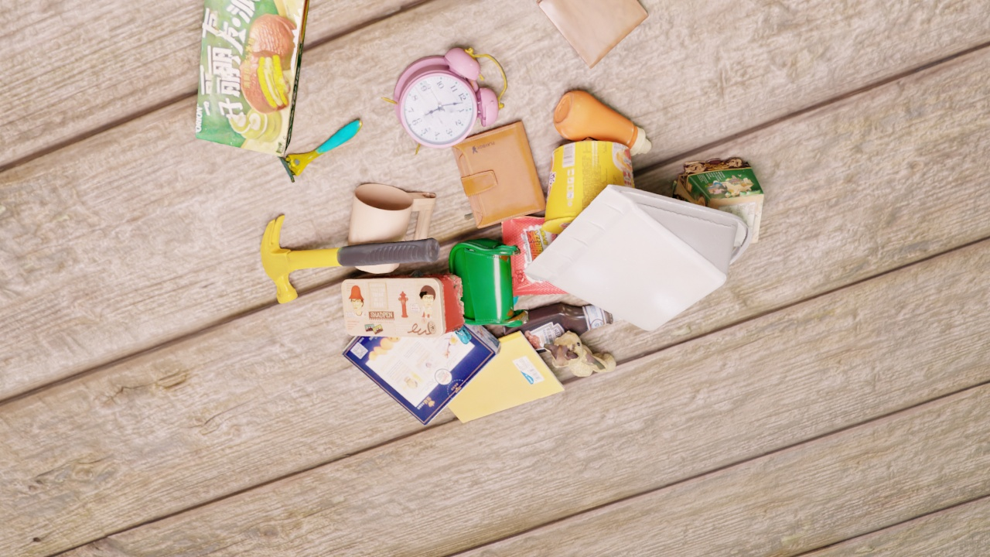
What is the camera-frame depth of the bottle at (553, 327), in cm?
115.3
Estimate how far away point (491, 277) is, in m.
1.009
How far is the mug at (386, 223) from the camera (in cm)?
102.5
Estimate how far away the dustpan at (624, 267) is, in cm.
97.8
